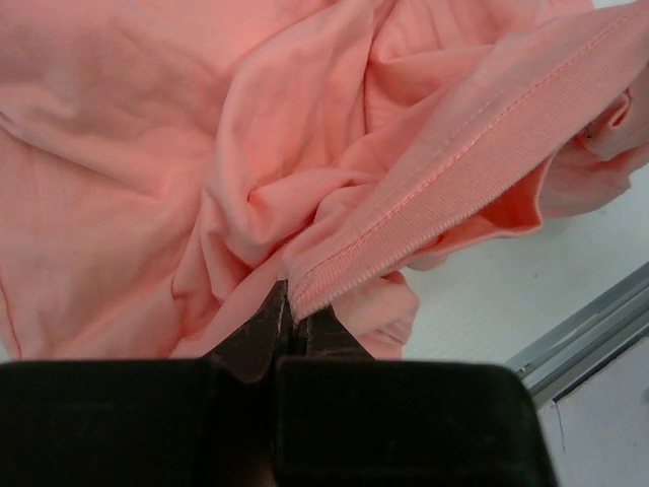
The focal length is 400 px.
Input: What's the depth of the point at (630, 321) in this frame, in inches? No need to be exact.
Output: 11 in
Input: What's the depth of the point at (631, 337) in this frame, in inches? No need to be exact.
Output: 11 in
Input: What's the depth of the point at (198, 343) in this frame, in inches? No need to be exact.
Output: 7 in
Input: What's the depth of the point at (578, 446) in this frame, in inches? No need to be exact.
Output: 11 in
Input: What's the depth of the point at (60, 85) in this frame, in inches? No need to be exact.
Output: 6 in
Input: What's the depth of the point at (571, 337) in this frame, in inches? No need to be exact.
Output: 11 in
